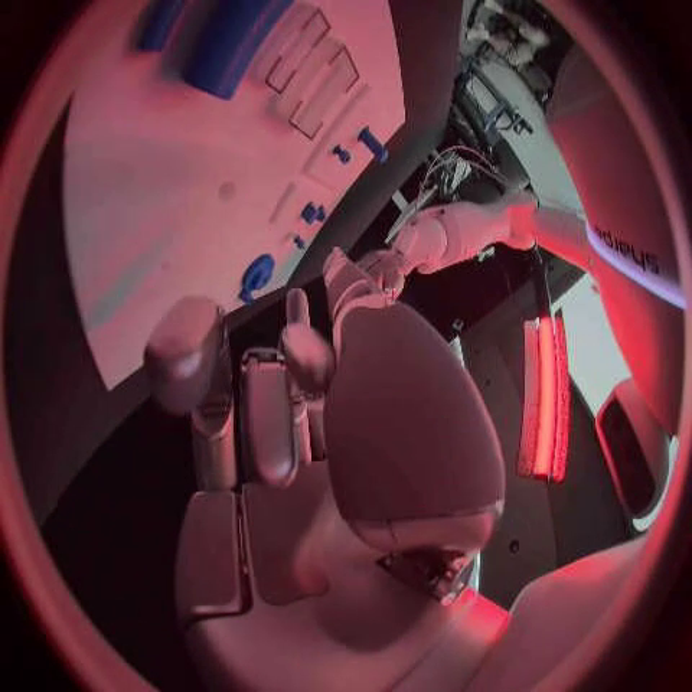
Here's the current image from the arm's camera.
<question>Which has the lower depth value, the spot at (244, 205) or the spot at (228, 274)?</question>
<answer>Between the spot at (244, 205) and the spot at (228, 274), the one closer to the camera is the spot at (244, 205).</answer>
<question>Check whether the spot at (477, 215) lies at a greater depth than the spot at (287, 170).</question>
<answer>Yes.</answer>
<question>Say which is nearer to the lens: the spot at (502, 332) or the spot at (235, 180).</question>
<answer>Of the spot at (235, 180) and the spot at (502, 332), the one nearer the lens is the spot at (235, 180).</answer>
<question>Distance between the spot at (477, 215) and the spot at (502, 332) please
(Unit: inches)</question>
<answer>The straight-line distance between the spot at (477, 215) and the spot at (502, 332) is 86.3 inches.</answer>
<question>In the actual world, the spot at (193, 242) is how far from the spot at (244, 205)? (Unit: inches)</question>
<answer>The distance from the spot at (193, 242) to the spot at (244, 205) is 2.4 inches.</answer>
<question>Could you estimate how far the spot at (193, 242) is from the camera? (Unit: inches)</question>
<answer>The spot at (193, 242) is at a depth of 5.7 inches.</answer>
